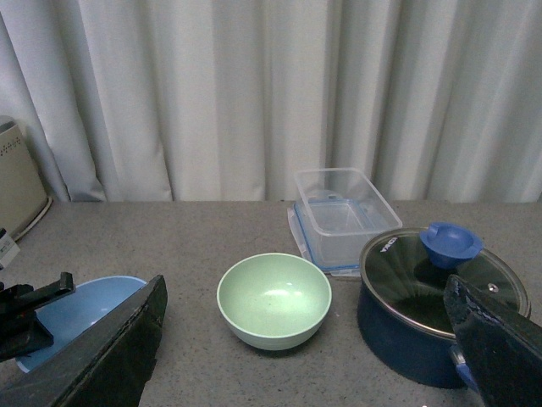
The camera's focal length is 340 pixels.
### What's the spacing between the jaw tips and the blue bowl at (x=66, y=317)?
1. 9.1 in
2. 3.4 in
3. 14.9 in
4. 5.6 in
3

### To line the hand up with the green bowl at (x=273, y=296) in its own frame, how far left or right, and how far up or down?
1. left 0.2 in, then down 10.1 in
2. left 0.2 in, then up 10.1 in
1

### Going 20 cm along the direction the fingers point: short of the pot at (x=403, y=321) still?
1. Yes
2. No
2

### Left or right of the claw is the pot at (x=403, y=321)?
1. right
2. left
1

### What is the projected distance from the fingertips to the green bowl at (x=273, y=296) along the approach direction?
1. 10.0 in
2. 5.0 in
1

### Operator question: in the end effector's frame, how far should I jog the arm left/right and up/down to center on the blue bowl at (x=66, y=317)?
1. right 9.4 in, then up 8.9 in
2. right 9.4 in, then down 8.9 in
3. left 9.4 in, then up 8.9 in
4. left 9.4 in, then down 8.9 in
4

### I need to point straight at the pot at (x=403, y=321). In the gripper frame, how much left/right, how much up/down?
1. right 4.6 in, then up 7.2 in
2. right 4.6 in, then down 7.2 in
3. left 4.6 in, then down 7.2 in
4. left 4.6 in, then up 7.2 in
2

